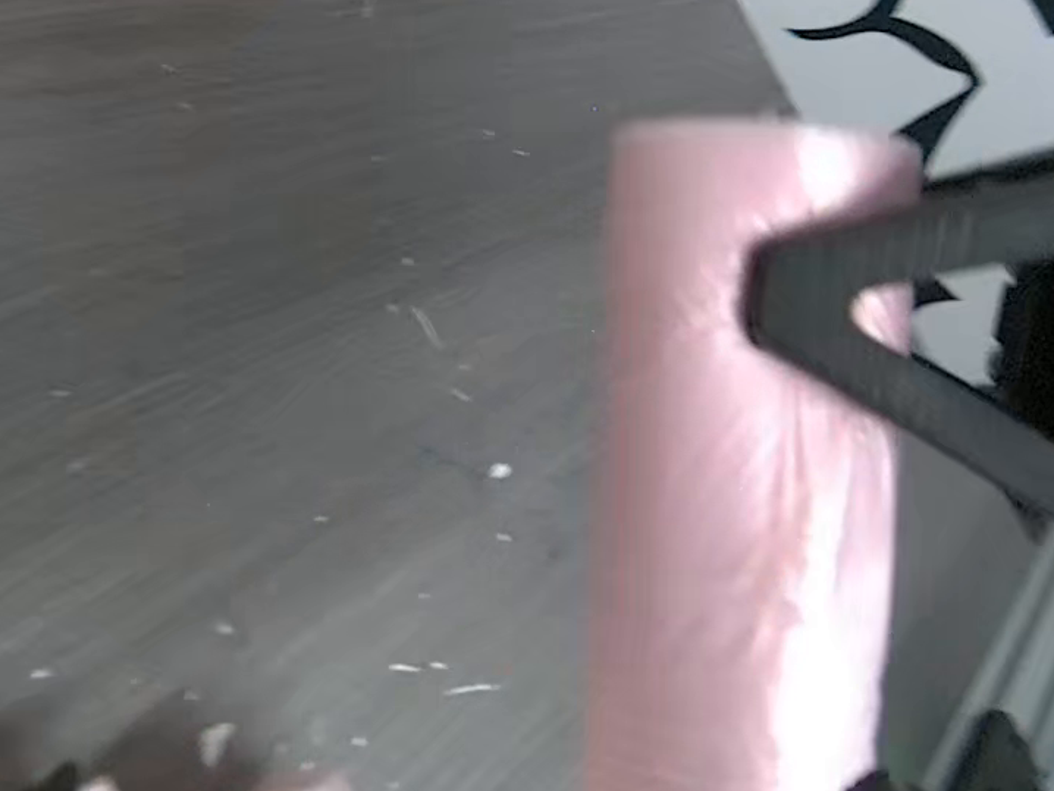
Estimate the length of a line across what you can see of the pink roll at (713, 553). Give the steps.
Physical size ≈ 5.0 cm
Edges: (594, 545), (889, 565)
Size in pixels = √((889 - 594)² + (565 - 545)²) = 296 px
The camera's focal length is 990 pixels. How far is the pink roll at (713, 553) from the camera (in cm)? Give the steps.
Distance = focal length × physical size / size in pixels = 990 × 5.0 / 296 = 16.7 cm
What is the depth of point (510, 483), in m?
0.361
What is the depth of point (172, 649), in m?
0.264
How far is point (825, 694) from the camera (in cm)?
16.6
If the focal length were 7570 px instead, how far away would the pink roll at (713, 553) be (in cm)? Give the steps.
Distance = focal length × physical size / size in pixels = 7570 × 5.0 / 296 = 127.9 cm
